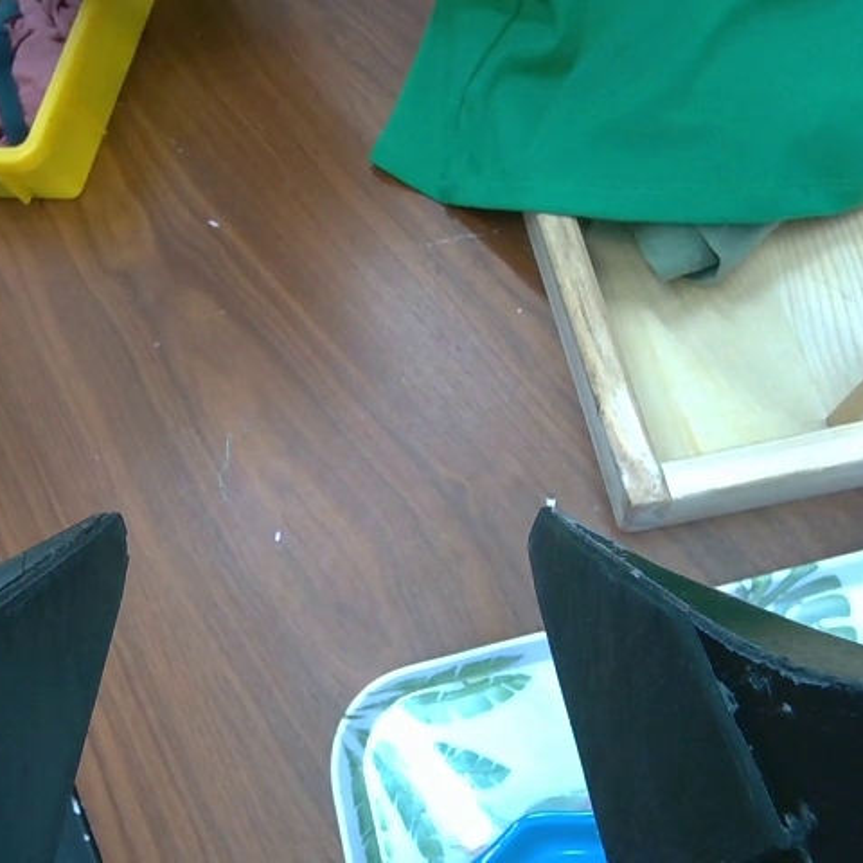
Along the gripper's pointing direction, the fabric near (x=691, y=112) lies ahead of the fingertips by twenty-two centimetres.
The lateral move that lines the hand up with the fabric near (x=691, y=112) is sixteen centimetres to the right.
